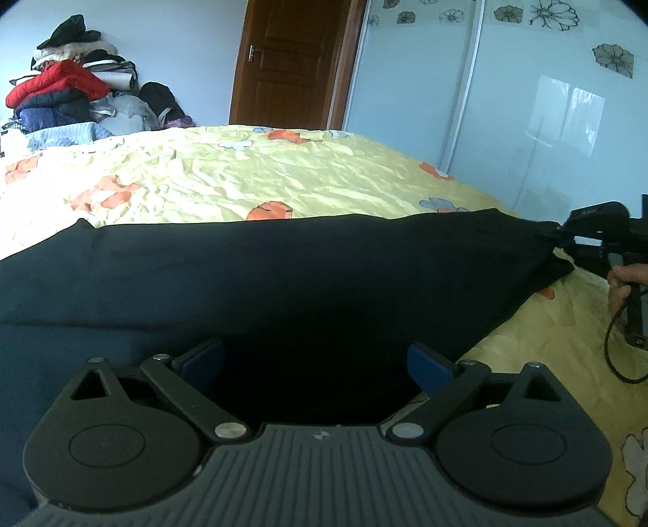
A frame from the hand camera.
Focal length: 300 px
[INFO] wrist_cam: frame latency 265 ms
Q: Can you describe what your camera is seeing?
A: A dark garment is spread across a bed with a yellow floral cover, with another hand-held gripper at the right, a pile of folded clothes at the back left, and a brown door and glossy pale panels behind.
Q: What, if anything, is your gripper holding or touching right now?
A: Possibly the black cloth; it's hard to tell
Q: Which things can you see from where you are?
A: Dark garment, yellow floral bedspread, pile of clothes, brown door, glossy panels with flower designs, another gripper, part of a hand
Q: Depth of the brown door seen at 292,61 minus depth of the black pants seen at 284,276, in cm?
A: The difference in camera distance, the brown door seen at 292,61 minus the black pants seen at 284,276, is 181.3 cm.
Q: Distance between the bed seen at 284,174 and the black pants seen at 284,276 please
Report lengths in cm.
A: The Euclidean distance from the bed seen at 284,174 to the black pants seen at 284,276 measures 26.4 cm.
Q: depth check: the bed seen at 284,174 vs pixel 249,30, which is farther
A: Looking at the bed seen at 284,174 and pixel 249,30, the one further back is pixel 249,30.
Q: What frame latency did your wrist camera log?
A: 265 ms
